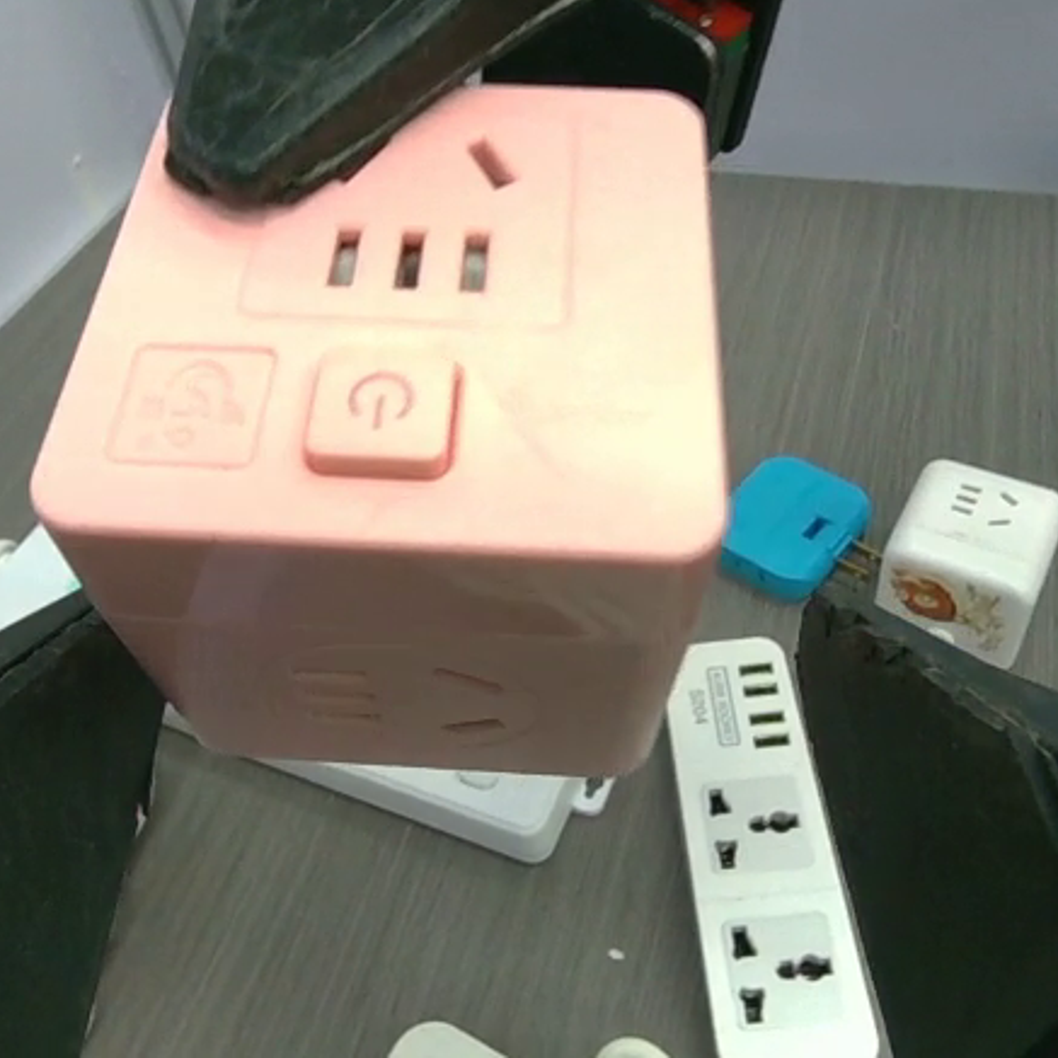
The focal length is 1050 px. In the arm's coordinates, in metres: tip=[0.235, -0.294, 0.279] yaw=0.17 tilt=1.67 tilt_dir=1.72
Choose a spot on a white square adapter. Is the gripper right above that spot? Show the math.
White square adapter: pixel (981, 519)
Where the gripper would land: (485, 608)
Error right in the picture ≈ 0.157 m
Error up in the picture ≈ 0.186 m
Picture right, in the arm's axes = (cos(yaw), sin(yaw)) = (cos(0.17), sin(0.17)) = (0.986, 0.169)
Picture up, in the arm's axes = (-sin(yaw), cos(yaw)) = (-0.169, 0.986)
Move = error right * picture right + error up * picture up = 0.157 * (0.986, 0.169) + 0.186 * (-0.169, 0.986) = (0.123, 0.210) m
Goal = tip + move = (0.235, -0.294) + (0.123, 0.210) = (0.358, -0.084) m
Length of the move = sqrt(0.123^2 + 0.210^2) = 0.243 m
Lined up (within 0.02 m)? 0.243 >= 0.02, so no
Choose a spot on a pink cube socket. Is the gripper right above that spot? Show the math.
Pink cube socket: pixel (383, 487)
Where the gripper would land: (485, 608)
Error right in the picture ≈ 0.002 m
Error up in the picture ≈ -0.032 m, ignoring height (the point only appears above the landing spot because of the viewpoint)
Picture right, in the arm's axes = (cos(yaw), sin(yaw)) = (cos(0.17), sin(0.17)) = (0.986, 0.169)
Picture up, in the arm's axes = (-sin(yaw), cos(yaw)) = (-0.169, 0.986)
Move = error right * picture right + error up * picture up = 0.002 * (0.986, 0.169) + (-0.032) * (-0.169, 0.986) = (0.007, -0.031) m
Goal = tip + move = (0.235, -0.294) + (0.007, -0.031) = (0.242, -0.325) m
Length of the move = sqrt(0.007^2 + (-0.031)^2) = 0.032 m
Lined up (within 0.02 m)? 0.032 >= 0.02, so no
